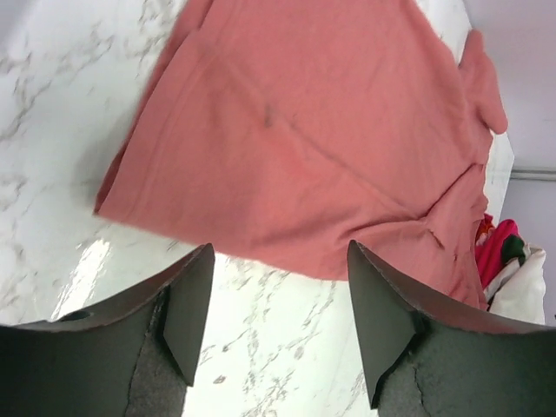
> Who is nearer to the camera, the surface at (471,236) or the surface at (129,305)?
Going with the surface at (129,305).
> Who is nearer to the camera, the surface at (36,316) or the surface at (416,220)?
Going with the surface at (36,316).
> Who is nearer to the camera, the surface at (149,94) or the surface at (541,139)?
Going with the surface at (149,94).
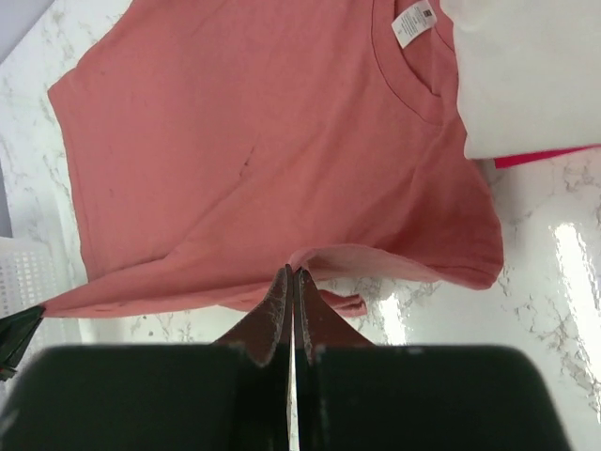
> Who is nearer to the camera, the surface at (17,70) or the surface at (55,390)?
Going with the surface at (55,390).
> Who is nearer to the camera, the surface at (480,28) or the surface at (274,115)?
Going with the surface at (480,28).
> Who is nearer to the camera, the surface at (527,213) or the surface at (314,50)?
Going with the surface at (527,213).
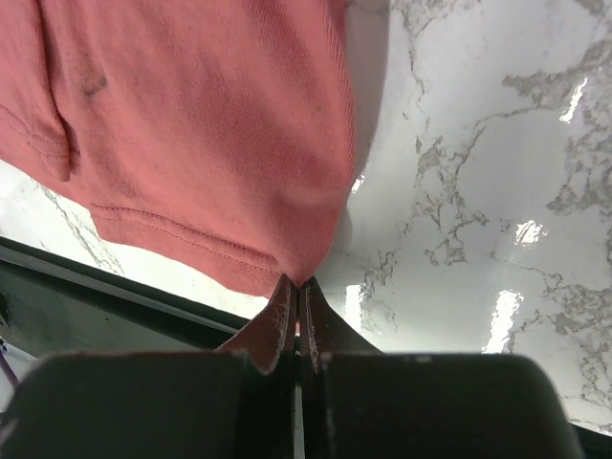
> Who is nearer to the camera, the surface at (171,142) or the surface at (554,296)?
Going with the surface at (554,296).
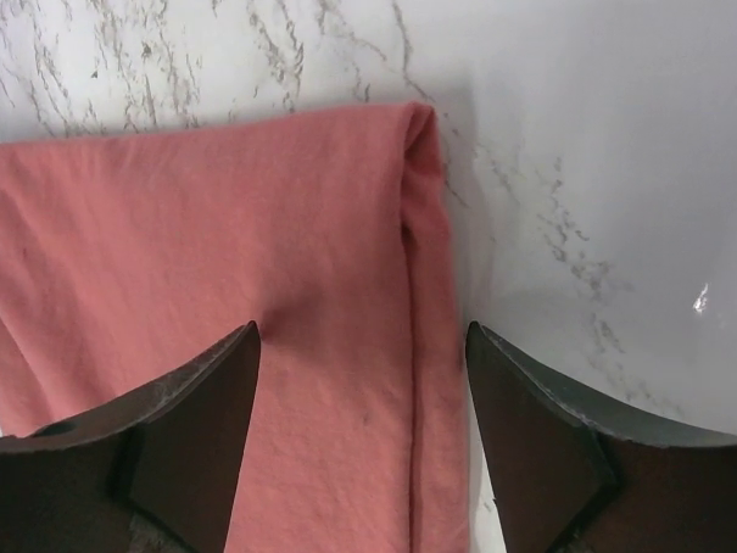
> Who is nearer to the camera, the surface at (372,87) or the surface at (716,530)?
Going with the surface at (716,530).
